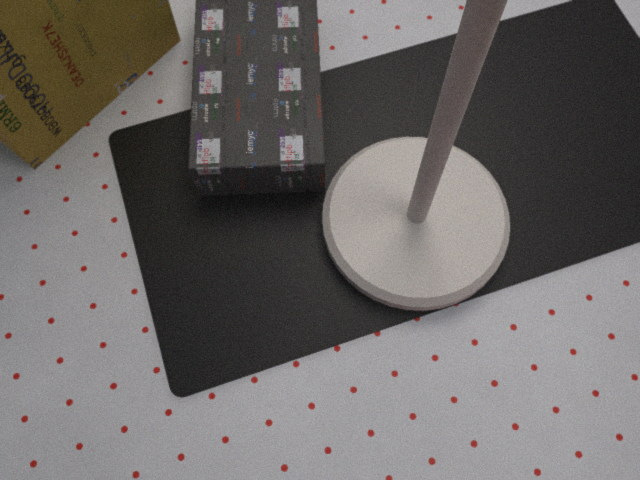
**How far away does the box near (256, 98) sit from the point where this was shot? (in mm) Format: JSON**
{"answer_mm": 454}

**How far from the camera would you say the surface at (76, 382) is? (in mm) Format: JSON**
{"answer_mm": 421}

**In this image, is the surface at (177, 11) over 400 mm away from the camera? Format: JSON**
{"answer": true}

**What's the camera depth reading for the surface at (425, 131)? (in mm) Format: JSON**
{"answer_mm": 491}

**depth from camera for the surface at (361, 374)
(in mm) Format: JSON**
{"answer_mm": 422}

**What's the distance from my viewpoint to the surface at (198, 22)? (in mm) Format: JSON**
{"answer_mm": 481}

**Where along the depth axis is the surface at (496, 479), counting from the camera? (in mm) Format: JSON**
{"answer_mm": 396}

